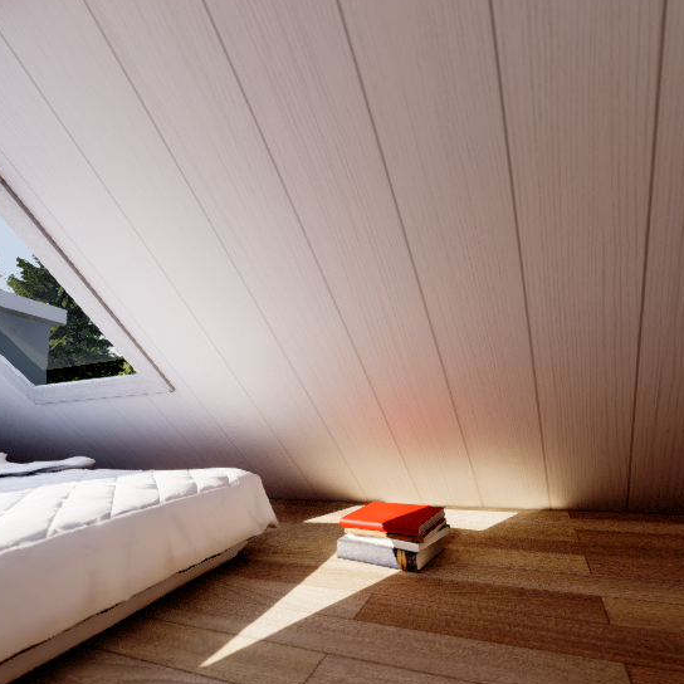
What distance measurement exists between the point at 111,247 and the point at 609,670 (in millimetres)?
1420

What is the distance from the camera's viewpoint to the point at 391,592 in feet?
3.05

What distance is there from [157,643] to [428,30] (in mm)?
1213

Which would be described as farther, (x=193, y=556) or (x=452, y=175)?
(x=193, y=556)

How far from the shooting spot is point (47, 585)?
2.34 ft

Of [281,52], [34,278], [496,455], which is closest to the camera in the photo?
[281,52]

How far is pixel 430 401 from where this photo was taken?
1.26 m

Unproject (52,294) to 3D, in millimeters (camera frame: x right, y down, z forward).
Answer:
(-26303, -4361, 36774)

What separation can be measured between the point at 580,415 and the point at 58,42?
1552mm

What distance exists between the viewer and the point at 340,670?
26.5 inches

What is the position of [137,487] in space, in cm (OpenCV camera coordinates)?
(-53, 37, 107)

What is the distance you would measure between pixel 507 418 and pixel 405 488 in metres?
0.59

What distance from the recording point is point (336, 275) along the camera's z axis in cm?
103

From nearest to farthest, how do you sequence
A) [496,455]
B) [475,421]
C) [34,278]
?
[475,421] < [496,455] < [34,278]

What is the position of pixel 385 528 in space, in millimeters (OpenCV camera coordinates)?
(116, 492, 1083)

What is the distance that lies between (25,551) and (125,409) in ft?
3.62

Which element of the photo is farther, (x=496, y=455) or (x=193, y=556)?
(x=496, y=455)

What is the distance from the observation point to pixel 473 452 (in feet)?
4.50

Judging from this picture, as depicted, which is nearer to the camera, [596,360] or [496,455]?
[596,360]

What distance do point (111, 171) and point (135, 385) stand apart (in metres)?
0.86

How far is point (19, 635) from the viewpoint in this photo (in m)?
0.66

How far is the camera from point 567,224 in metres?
0.81

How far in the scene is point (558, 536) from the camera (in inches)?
47.8
